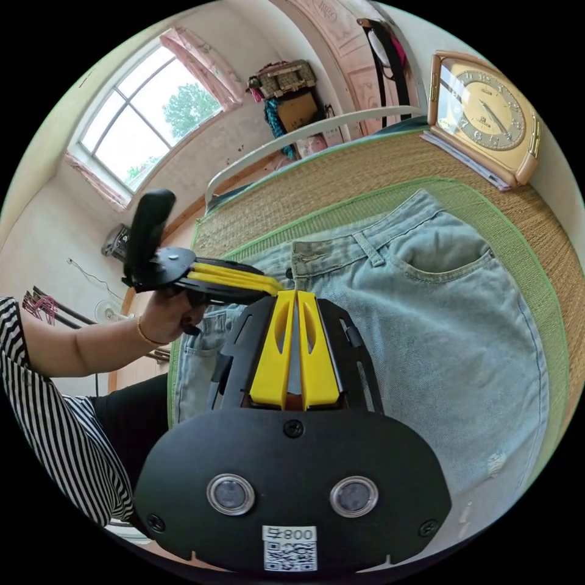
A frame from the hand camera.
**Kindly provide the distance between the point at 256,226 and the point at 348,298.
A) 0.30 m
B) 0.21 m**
A

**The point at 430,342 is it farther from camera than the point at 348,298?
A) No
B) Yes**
A

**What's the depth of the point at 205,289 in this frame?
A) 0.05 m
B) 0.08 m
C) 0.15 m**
C

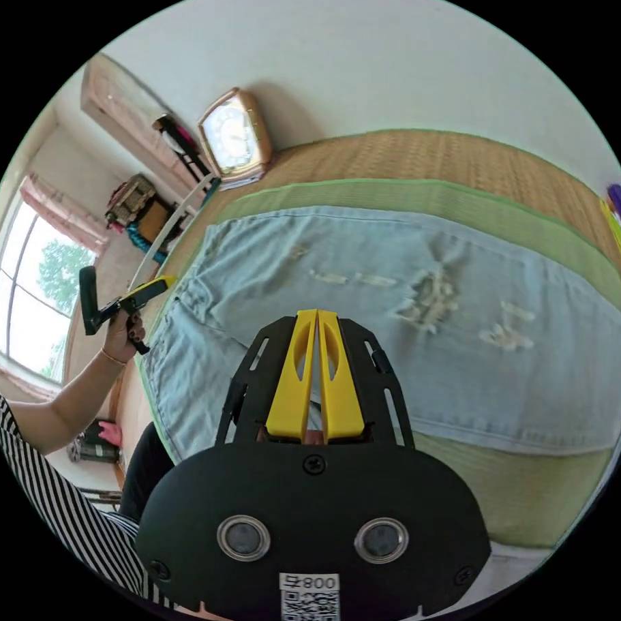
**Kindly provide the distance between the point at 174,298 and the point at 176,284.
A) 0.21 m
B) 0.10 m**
B

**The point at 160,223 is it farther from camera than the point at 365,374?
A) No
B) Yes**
B

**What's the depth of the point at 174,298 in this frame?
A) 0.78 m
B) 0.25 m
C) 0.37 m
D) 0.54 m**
D

